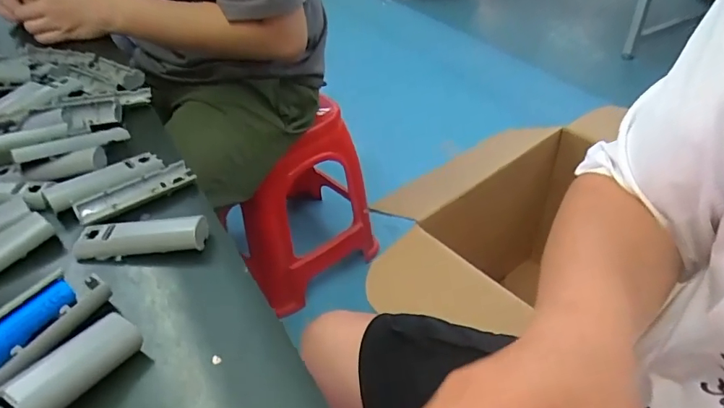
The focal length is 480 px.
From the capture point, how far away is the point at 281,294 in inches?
54.01

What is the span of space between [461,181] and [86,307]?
2.919 feet

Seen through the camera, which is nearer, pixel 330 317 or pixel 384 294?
pixel 330 317

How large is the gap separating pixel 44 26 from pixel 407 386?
78.0 centimetres

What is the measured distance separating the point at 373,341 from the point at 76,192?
14.59 inches

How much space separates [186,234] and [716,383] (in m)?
0.371

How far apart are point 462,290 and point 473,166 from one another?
0.960 feet

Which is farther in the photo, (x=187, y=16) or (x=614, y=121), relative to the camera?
(x=614, y=121)

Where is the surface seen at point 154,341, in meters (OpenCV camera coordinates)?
(-0.148, 0.098, 0.343)

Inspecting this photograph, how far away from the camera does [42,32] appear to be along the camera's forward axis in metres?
0.780

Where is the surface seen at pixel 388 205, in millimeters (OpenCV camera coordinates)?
(58, 4, 1060)

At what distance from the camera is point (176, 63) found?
3.234 feet

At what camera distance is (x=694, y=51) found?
0.296m

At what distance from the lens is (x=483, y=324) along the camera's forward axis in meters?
1.000

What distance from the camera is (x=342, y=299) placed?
147.4cm

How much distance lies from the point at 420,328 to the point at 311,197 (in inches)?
47.65

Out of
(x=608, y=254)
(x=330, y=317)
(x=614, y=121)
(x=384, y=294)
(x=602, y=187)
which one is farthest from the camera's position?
(x=614, y=121)

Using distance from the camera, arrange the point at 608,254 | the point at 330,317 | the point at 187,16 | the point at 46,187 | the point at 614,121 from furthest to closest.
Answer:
the point at 614,121, the point at 187,16, the point at 330,317, the point at 46,187, the point at 608,254

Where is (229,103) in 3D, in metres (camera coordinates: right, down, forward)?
(-0.259, -0.197, 0.939)

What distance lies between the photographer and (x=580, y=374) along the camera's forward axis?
8.08 inches

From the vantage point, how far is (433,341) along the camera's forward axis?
1.774 ft

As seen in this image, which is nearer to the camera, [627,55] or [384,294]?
[384,294]

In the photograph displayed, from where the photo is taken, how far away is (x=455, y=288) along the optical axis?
97.9 centimetres
